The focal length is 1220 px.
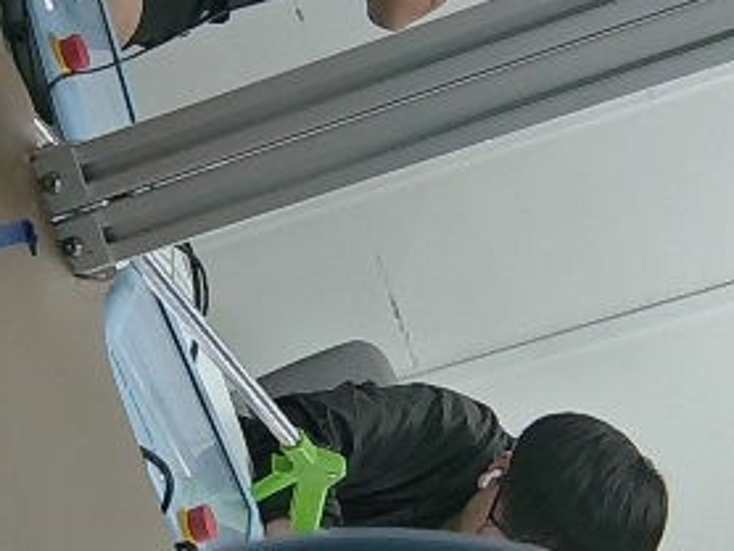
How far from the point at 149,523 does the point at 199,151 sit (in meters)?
0.188

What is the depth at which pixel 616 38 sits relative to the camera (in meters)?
0.564

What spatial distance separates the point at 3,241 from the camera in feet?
1.742

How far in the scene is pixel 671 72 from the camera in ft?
1.857

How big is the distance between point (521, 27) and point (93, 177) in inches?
8.32

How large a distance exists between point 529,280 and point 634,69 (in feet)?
6.562

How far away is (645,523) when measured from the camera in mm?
1393

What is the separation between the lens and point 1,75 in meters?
0.591

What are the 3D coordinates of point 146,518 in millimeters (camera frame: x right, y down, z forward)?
(-111, 122, 603)

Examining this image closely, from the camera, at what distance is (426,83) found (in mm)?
570

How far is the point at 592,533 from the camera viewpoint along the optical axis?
1.363 meters

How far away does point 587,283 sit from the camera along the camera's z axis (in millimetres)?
2551

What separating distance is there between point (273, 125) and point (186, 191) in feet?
0.172

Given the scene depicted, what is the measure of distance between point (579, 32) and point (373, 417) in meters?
0.932

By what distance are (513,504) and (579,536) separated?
0.079 meters

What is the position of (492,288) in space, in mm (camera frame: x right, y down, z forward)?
(256, 28, 2559)

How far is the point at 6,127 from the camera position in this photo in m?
0.572

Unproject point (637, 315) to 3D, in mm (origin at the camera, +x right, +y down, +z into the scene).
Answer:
(547, 83, 2556)
